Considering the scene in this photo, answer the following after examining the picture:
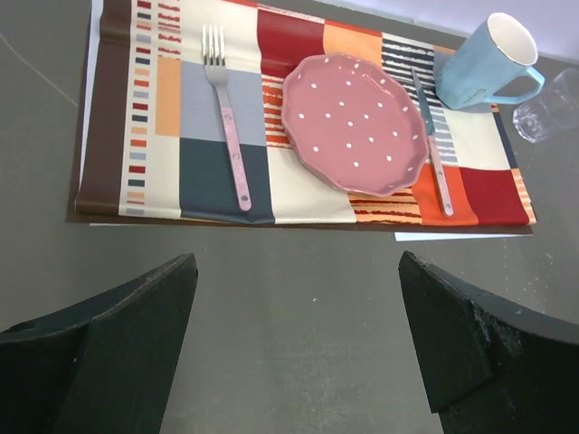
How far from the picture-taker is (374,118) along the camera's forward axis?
44.7 centimetres

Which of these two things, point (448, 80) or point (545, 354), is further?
point (448, 80)

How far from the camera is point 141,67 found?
0.37m

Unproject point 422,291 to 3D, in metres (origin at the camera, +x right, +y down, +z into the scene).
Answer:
(0.044, 0.026, 0.122)

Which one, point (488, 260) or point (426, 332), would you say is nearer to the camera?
point (426, 332)

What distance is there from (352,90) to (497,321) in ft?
1.36

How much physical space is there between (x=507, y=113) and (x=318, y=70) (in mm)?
350

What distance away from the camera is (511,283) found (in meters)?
0.45

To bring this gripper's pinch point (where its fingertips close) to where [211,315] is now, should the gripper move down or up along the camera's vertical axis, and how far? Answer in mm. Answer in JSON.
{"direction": "down", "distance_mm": 67}

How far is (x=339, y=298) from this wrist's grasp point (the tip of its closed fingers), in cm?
22.5

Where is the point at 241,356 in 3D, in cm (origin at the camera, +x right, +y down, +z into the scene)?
(-4.7, 12.2, 30.9)

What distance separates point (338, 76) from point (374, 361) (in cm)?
33.9

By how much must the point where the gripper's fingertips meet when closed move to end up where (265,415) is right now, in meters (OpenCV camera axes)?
(-0.025, 0.150, 0.151)

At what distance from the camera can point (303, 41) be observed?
454 mm

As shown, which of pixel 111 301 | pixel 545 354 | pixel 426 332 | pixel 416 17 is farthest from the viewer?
pixel 416 17

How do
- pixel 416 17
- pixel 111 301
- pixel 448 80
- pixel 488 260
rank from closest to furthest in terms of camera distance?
pixel 111 301 < pixel 488 260 < pixel 448 80 < pixel 416 17

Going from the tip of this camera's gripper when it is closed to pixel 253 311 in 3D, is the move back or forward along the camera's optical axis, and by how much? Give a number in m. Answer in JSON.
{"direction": "forward", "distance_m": 0.177}

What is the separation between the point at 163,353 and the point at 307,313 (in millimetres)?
240

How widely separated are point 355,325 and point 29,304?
0.927 feet

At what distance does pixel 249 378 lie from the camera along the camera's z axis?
1.002 ft

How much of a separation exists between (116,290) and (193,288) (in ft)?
0.16

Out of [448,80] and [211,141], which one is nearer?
[211,141]

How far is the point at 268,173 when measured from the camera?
37.7 cm

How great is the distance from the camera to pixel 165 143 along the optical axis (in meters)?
0.35

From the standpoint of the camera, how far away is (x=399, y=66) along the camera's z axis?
1.674 feet

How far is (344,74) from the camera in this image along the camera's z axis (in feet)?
1.49

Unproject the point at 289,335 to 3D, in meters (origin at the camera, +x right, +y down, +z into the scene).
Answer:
(-0.005, 0.111, 0.330)
